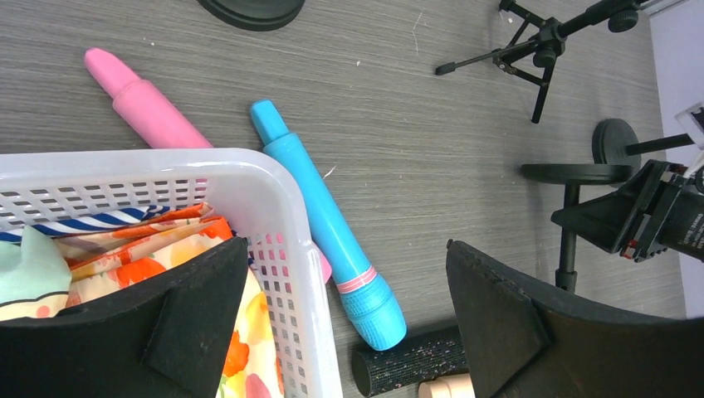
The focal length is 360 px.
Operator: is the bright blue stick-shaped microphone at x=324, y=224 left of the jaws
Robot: yes
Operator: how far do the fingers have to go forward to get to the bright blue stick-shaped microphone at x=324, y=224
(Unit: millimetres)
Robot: roughly 93 millimetres
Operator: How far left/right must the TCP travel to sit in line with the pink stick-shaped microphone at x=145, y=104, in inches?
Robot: left: 5.5 inches
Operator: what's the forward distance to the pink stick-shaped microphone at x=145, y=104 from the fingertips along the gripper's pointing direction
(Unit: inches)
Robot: roughly 5.0 inches
